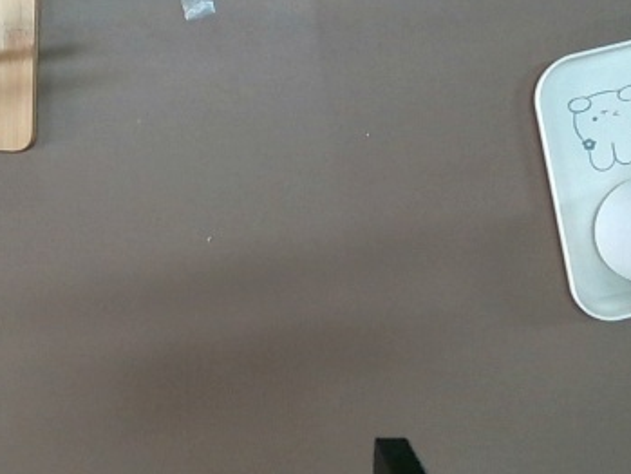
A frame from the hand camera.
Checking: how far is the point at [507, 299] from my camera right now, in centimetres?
60.4 centimeters
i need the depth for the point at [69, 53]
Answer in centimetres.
52.6 centimeters
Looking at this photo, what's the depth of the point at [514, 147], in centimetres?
58.6 centimeters
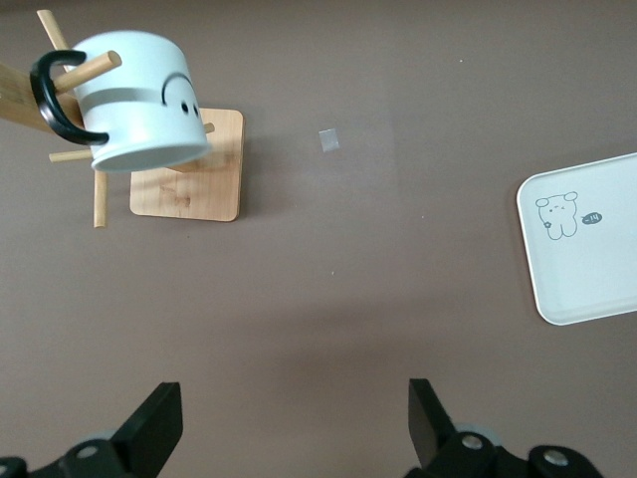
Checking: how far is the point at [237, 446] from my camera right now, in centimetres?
57.8 centimeters
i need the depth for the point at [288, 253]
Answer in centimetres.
56.4 centimeters
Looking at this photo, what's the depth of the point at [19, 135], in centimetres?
57.3 centimeters
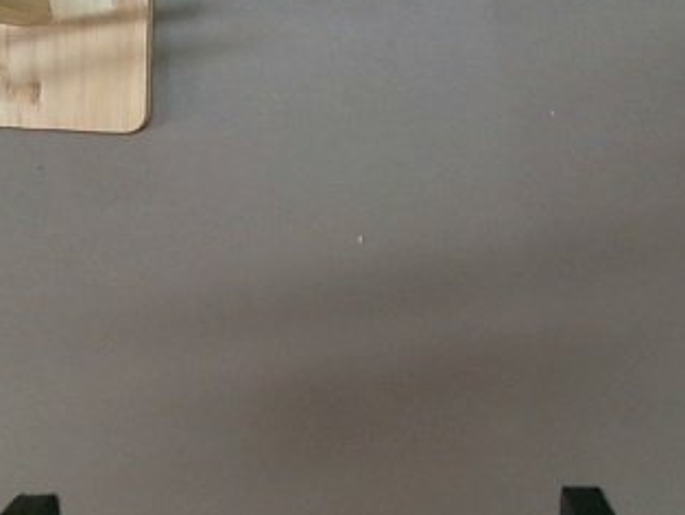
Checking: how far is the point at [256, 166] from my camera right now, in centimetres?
56.2 centimeters
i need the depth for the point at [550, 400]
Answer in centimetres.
58.3 centimeters
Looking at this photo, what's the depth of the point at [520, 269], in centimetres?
56.8 centimeters
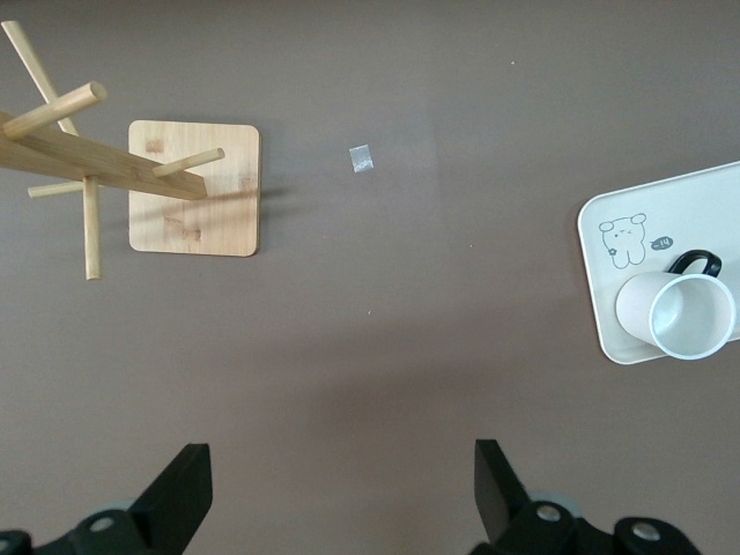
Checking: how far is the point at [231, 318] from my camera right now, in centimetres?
57.1 centimeters
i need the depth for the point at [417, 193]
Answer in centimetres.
55.5 centimeters
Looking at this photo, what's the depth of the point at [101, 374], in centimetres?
57.9 centimeters
